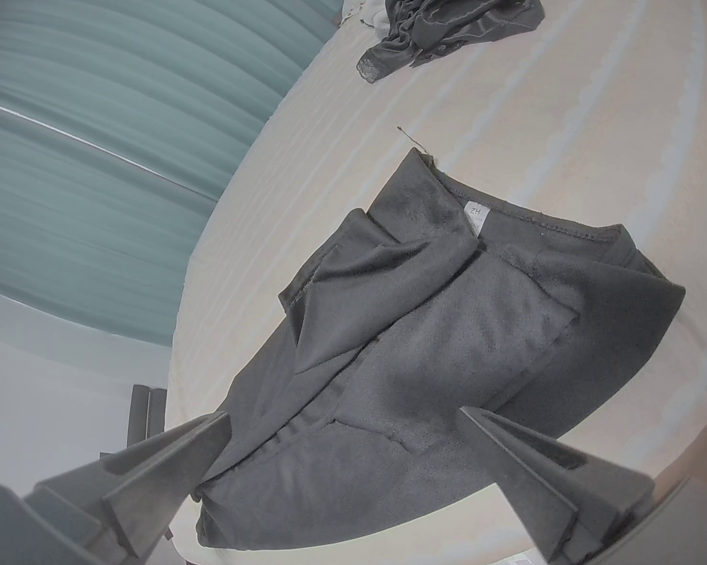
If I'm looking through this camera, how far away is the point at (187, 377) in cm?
58
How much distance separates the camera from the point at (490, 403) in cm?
12
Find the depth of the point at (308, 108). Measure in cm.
59
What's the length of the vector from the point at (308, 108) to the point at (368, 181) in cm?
50
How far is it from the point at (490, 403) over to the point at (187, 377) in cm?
75
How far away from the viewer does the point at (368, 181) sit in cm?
28
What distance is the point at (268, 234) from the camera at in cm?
44
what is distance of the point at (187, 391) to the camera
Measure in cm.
56
